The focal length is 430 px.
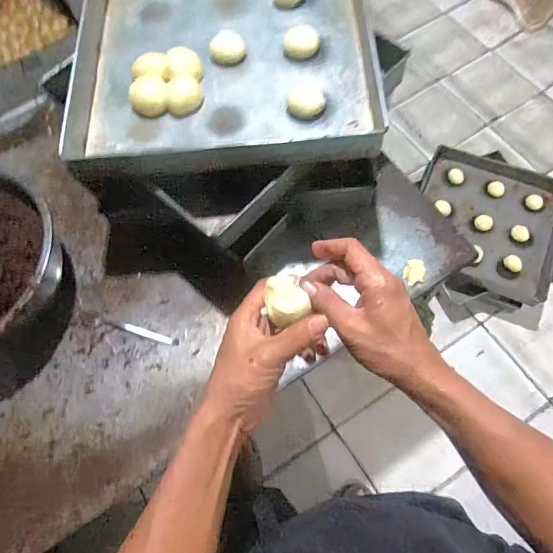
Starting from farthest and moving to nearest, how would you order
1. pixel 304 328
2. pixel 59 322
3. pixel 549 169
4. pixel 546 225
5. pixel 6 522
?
pixel 549 169 → pixel 546 225 → pixel 59 322 → pixel 6 522 → pixel 304 328

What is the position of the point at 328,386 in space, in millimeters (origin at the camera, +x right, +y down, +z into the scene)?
(162, 341, 1325)

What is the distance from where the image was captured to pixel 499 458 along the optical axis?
0.33 metres

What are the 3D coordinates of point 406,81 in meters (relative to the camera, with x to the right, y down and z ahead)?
(0.557, -0.833, 1.840)

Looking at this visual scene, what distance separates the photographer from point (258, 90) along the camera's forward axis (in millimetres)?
679

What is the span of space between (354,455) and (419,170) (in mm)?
1042

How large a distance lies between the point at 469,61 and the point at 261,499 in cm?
201.4

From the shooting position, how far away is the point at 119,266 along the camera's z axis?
0.77 meters

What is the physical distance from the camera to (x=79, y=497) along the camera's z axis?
63.7 centimetres

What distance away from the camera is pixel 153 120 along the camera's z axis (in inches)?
26.56

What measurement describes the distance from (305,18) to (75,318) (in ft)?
2.12

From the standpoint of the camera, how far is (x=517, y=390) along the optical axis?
1348 millimetres

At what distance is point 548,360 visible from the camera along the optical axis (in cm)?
134.3

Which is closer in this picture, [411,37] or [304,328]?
[304,328]

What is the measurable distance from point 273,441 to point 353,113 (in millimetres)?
1001

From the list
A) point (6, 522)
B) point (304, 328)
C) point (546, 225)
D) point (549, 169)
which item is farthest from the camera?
point (549, 169)

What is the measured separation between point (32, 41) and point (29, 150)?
1282 mm

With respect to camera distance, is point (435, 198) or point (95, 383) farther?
point (435, 198)

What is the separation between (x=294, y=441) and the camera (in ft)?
4.30

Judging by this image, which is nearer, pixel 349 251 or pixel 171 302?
pixel 349 251

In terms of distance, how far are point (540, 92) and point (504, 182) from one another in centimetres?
67.7

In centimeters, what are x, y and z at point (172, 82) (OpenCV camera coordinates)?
(-16.0, -29.8, 65.9)

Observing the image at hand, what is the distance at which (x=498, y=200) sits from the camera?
4.814ft
